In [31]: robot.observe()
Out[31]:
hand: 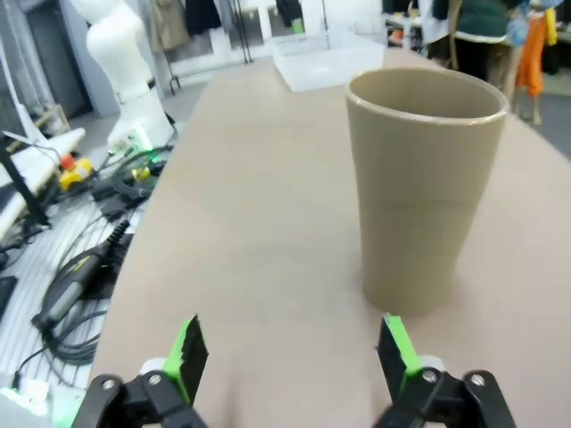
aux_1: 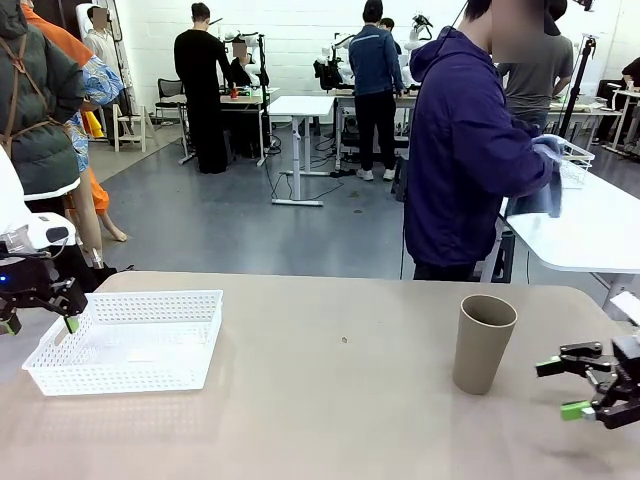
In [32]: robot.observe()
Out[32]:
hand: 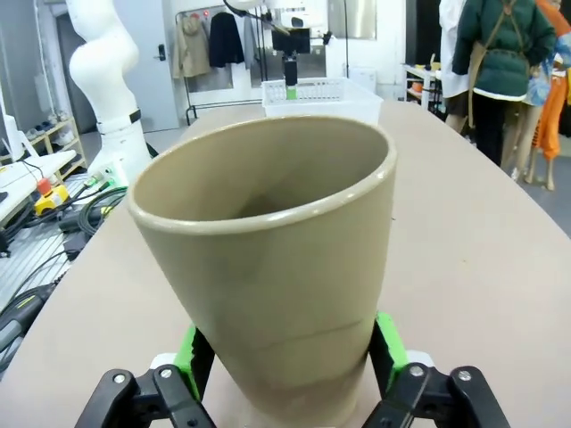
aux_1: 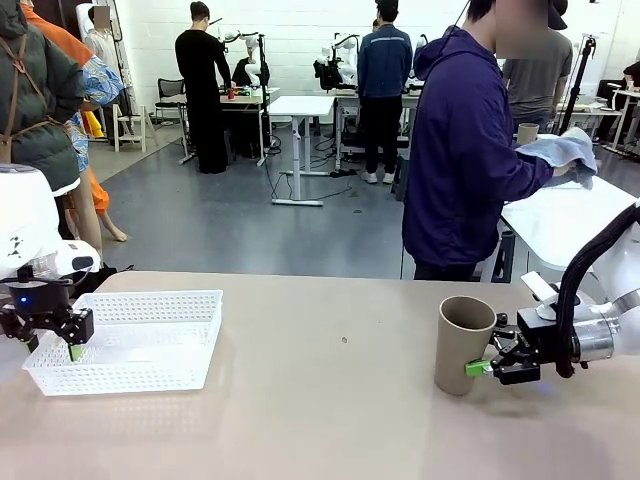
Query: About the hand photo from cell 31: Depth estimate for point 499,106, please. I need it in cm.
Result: roughly 13.0cm
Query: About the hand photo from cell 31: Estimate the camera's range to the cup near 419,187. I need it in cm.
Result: roughly 14.0cm
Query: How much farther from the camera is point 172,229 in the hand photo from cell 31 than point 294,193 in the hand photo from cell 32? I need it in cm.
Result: 19.2cm
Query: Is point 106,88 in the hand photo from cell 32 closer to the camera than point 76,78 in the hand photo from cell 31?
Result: yes
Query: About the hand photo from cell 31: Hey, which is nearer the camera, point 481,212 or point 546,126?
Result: point 481,212
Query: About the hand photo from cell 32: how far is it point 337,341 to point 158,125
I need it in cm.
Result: roughly 411.2cm
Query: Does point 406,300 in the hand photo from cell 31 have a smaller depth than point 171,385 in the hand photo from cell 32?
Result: no
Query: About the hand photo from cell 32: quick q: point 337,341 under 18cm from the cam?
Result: yes
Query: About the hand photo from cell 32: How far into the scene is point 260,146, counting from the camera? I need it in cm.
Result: roughly 13.7cm
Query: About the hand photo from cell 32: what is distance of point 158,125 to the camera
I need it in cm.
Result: roughly 366.3cm
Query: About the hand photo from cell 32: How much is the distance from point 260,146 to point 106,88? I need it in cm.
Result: roughly 65.8cm
